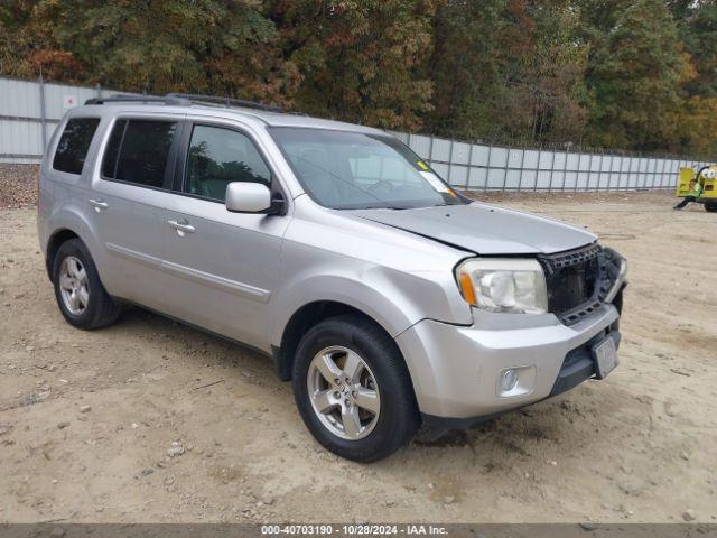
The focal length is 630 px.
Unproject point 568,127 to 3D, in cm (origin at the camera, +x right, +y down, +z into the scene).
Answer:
(1238, -835, 3725)

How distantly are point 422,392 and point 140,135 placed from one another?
2.90 metres

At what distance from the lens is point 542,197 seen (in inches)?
1065

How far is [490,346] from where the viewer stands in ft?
9.39

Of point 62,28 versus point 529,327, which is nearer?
point 529,327

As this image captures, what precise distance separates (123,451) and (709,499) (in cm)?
309

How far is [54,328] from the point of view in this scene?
5.12 metres

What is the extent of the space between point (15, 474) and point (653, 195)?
120 ft

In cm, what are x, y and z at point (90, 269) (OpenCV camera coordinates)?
(-205, 0, 484)

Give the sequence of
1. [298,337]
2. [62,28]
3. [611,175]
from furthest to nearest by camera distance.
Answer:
[611,175] → [62,28] → [298,337]

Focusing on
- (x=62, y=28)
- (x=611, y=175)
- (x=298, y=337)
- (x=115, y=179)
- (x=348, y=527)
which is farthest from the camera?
(x=611, y=175)

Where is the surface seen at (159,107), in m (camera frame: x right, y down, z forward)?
(-1.43, -1.17, 4.55)

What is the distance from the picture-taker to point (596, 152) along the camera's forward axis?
110 ft

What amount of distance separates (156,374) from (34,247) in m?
5.00

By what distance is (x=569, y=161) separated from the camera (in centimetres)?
3114

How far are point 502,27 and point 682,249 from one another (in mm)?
19779

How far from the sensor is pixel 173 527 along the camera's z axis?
9.21 feet

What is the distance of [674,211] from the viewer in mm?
22609

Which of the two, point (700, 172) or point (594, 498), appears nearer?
point (594, 498)

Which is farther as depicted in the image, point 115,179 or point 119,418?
point 115,179

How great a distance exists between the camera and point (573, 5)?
4162 centimetres

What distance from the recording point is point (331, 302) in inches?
134

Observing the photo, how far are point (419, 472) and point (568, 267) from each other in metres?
1.34
